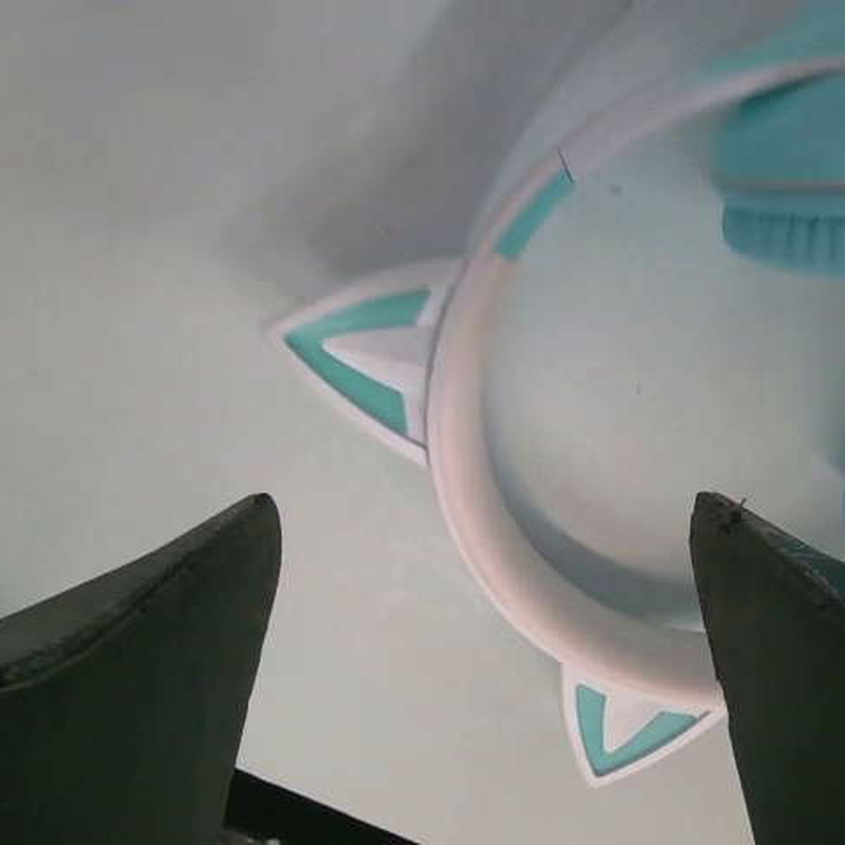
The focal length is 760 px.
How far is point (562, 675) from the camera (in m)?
0.227
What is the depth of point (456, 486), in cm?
20.2
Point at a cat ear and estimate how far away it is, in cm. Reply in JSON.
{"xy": [354, 338], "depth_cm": 18.4}
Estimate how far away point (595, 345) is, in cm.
21.4
